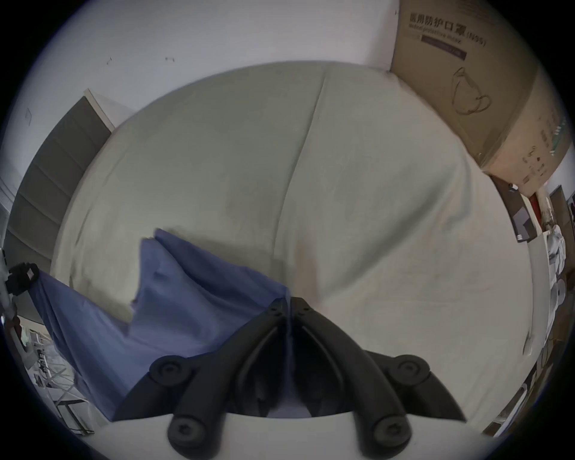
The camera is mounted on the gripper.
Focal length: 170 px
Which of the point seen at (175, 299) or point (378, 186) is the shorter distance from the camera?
the point seen at (175, 299)
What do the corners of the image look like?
Dark, with black vignetting.
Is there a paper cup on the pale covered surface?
No, there is no paper cup.
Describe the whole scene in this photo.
A black gripper holds part of a blue cloth over a large surface draped in a pale, wrinkled covering. Another gripper at the left edge appears to hold a different part of the cloth. A cardboard box with a face mask drawn on it stands at the upper right, near a plain pale wall or floor.
